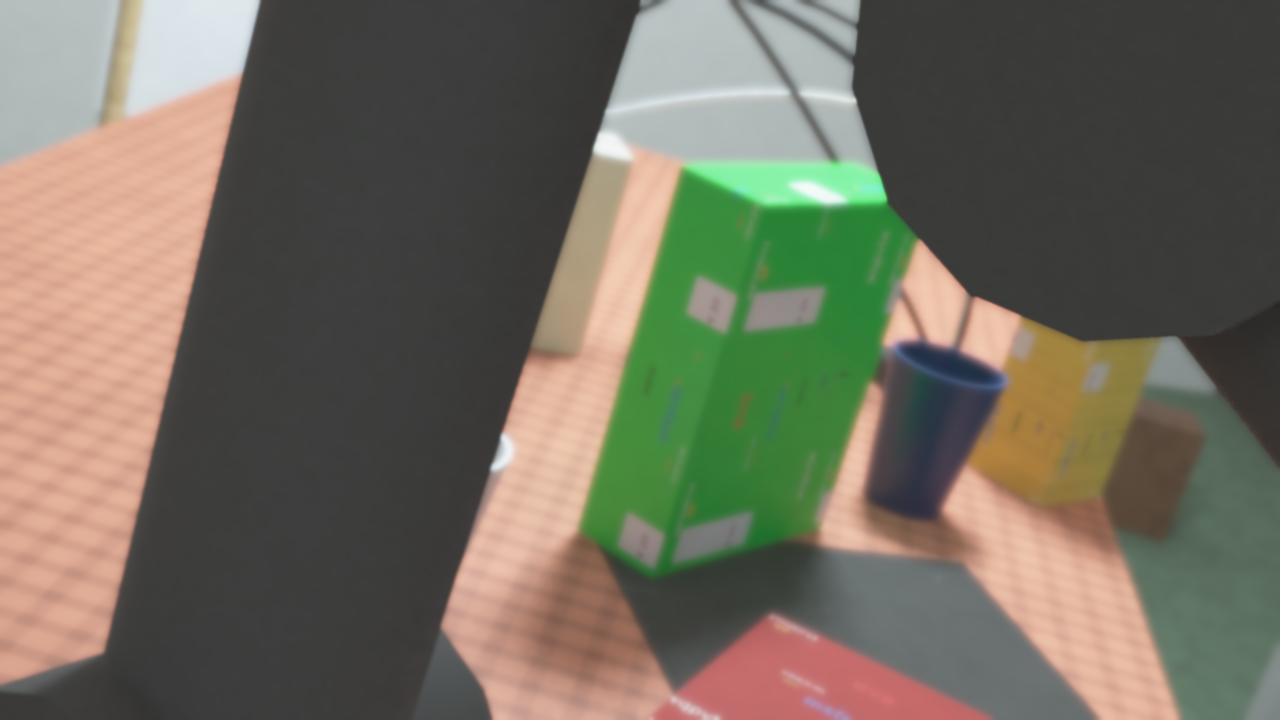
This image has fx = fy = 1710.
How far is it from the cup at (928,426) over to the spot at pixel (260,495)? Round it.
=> 80 centimeters
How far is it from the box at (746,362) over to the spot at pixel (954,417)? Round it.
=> 22 centimeters
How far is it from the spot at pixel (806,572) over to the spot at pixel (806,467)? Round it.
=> 6 centimeters
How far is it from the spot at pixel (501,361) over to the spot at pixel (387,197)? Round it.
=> 4 centimeters
